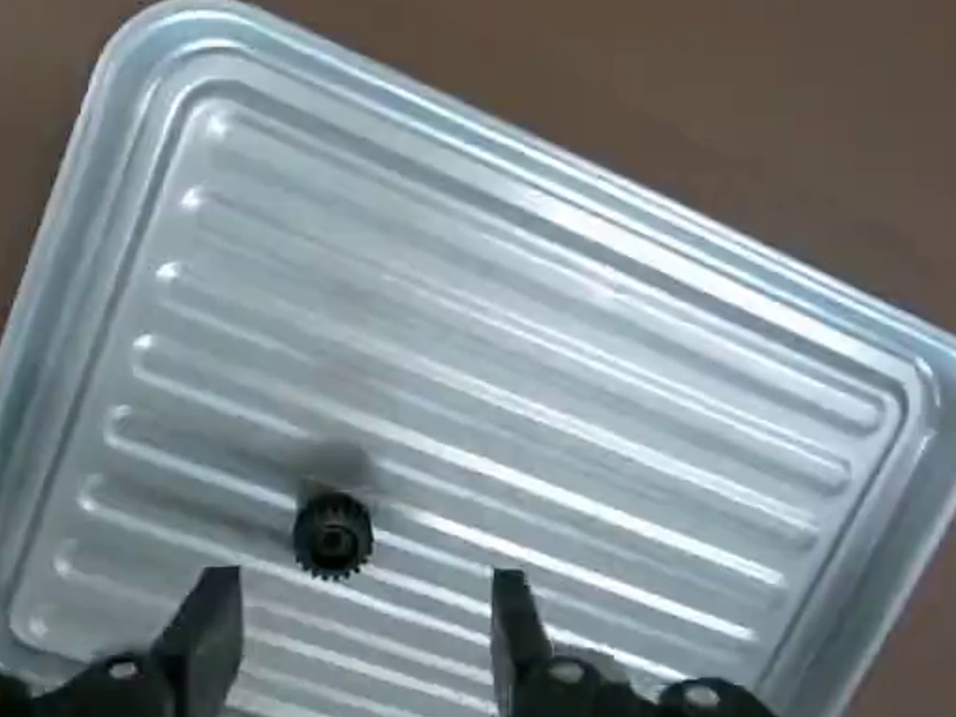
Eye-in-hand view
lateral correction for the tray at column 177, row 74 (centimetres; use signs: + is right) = -4.6
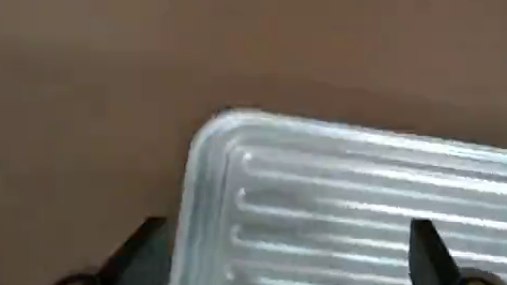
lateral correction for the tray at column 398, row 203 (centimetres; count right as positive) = 5.4
